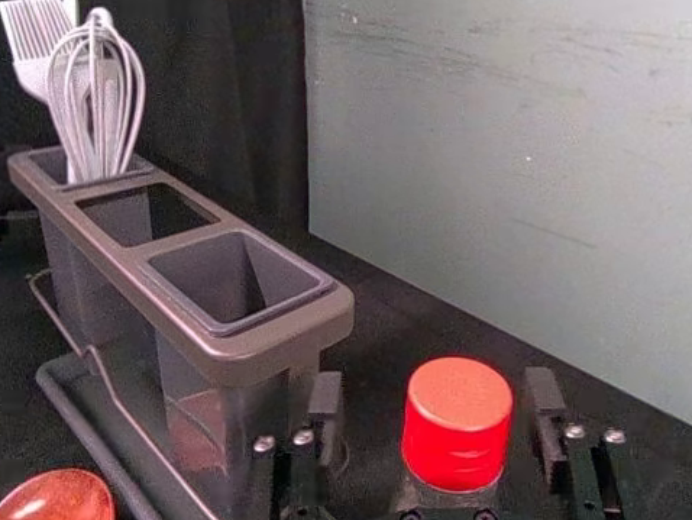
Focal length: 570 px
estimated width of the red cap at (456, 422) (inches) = 1.2
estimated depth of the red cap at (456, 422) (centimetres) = 14.6
